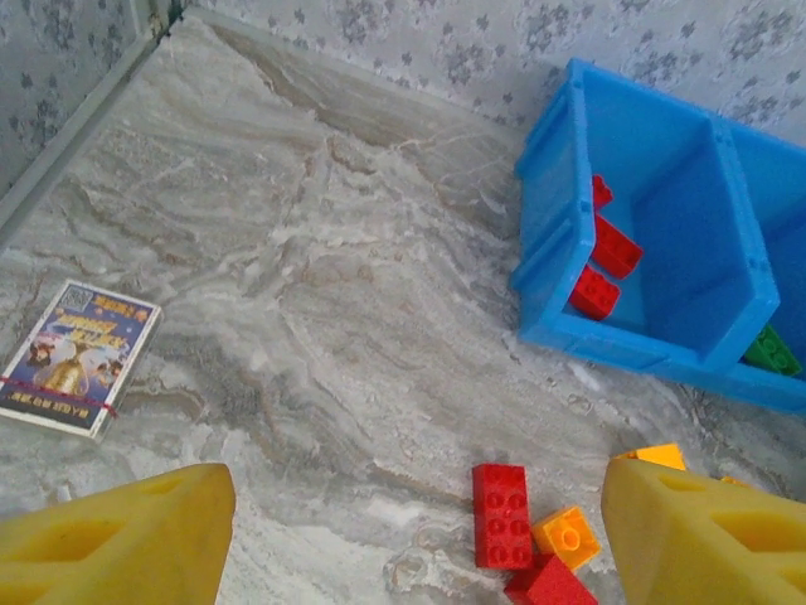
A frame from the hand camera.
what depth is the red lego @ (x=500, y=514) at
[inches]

12.6 in.

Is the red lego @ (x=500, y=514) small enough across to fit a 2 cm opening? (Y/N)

N.

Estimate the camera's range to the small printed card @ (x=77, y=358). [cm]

29.1 cm.

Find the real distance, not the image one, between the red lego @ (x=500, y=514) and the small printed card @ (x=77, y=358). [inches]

11.0 in.

